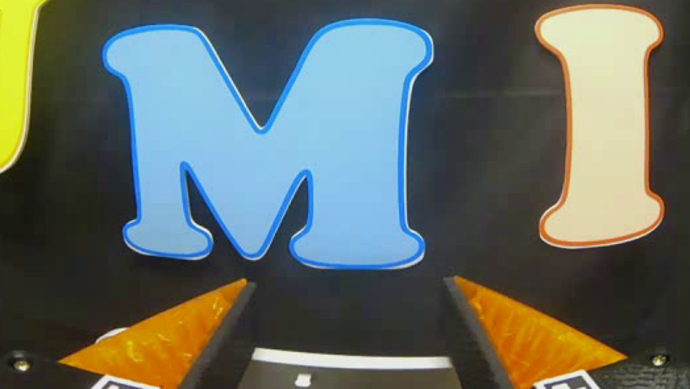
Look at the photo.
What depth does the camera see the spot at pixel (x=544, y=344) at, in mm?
104 mm
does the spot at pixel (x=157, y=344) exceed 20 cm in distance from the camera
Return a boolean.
false
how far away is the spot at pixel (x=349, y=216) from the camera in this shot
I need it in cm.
41.0 cm
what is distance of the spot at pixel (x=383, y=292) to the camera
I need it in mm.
430 mm
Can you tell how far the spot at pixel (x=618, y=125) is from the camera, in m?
0.378 m
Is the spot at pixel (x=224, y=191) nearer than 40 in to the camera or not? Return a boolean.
true
